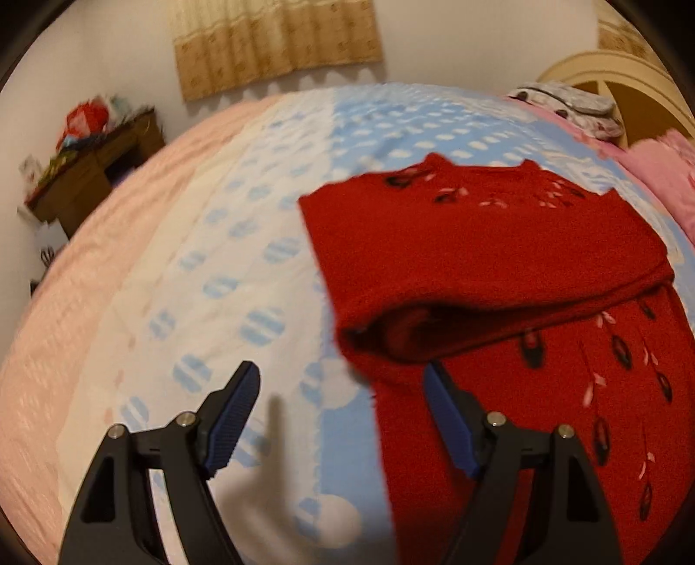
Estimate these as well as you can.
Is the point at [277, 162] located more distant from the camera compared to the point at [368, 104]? No
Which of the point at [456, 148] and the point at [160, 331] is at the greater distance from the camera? The point at [456, 148]
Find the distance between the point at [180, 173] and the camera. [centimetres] 35.5 centimeters
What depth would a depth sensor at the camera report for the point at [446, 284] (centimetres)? 10.5 centimeters
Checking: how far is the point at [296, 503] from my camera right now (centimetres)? 9.5 centimeters
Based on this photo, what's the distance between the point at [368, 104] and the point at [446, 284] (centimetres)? 63.7 centimeters
